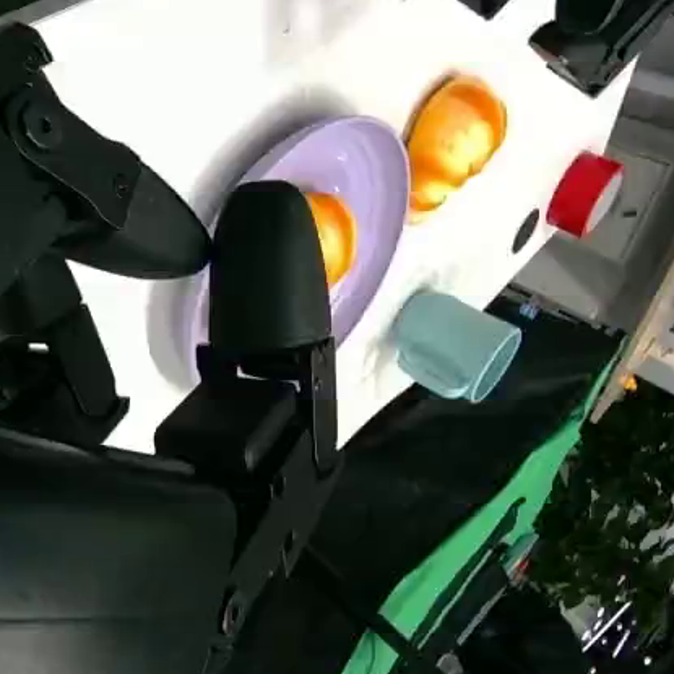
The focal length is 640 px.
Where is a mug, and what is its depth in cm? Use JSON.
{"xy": [457, 346], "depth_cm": 55.3}
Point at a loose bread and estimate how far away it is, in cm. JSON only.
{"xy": [457, 135], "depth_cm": 41.5}
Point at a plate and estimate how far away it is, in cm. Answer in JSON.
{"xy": [372, 174], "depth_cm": 40.2}
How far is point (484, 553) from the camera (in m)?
1.162
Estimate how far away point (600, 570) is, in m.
3.683
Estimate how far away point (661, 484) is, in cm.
349.3
